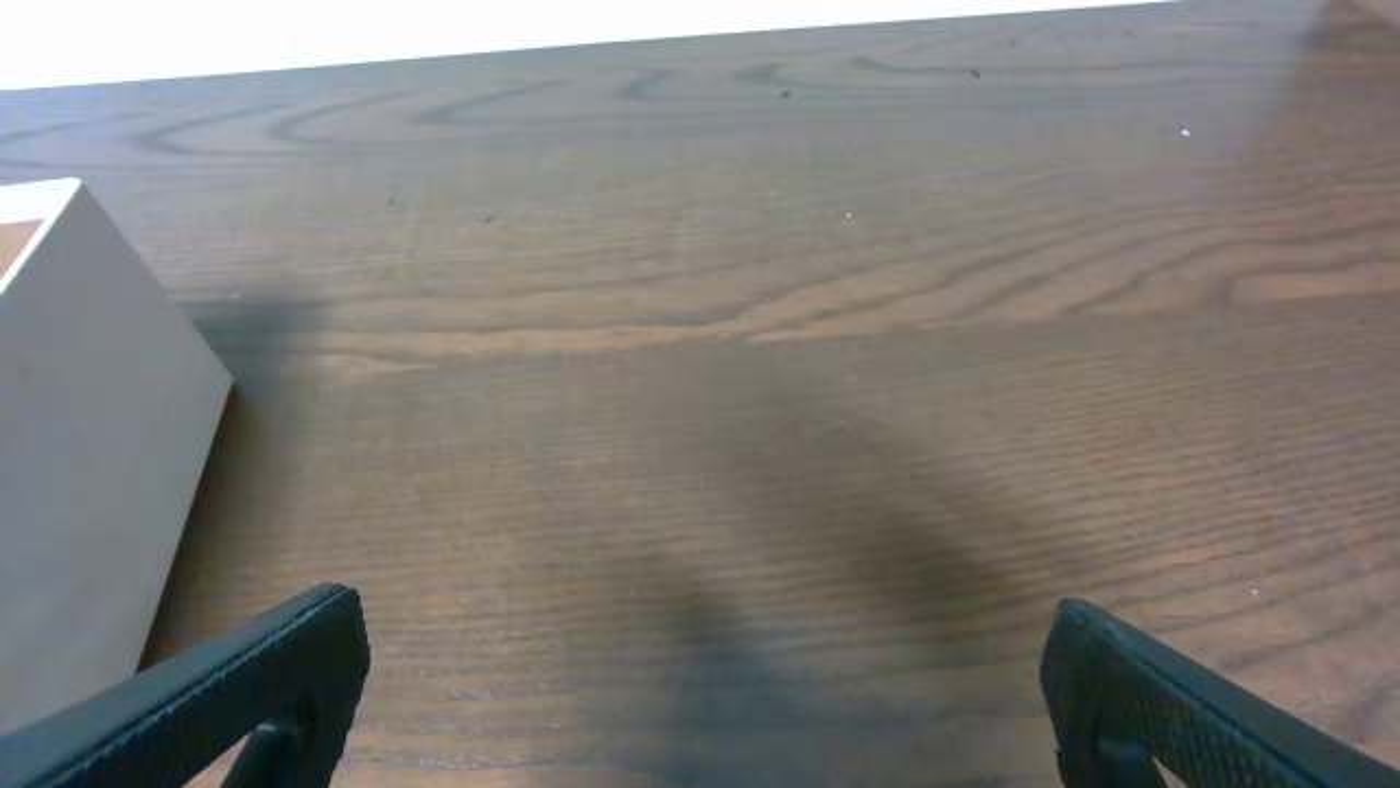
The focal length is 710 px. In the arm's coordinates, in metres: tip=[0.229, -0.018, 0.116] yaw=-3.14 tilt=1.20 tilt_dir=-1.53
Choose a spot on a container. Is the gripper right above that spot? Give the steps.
Container: at (88, 438)
Going straight down, the gripper lands: below the picture
Offset right in the picture ≈ -0.188 m
Offset up in the picture ≈ 0.093 m
Picture right, in the arm's axes = (cos(yaw), sin(yaw)) = (cos(-3.14), sin(-3.14)) = (-1.000, -0.002)
Picture up, in the arm's axes = (-sin(yaw), cos(yaw)) = (0.002, -1.000)
Move = offset right · picture right + offset up · picture up = -0.188 · (-1.000, -0.002) + 0.093 · (0.002, -1.000) = (0.188, -0.093) m
New position = tip + move = (0.229, -0.018) + (0.188, -0.093) = (0.417, -0.111) m
Length of the move = √(0.188² + (-0.093)²) = 0.210 m
Lined up (within 0.02 m)? 0.210 ≥ 0.02, so no
